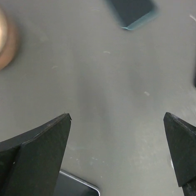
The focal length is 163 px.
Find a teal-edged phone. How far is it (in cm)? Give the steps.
Position in the image: (131, 11)
Opposite edges: (113, 13), (156, 13)
Span in the image = 156 − 113 = 43 px
Real span ≈ 7.9 cm
Distance = focal length × real span ÷ span in the image = 163 × 7.9 ÷ 43 = 29.9 cm
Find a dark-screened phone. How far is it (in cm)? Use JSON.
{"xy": [78, 187], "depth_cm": 30.5}
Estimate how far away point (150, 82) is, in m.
0.298
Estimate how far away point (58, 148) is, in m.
0.120
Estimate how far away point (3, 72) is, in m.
0.328
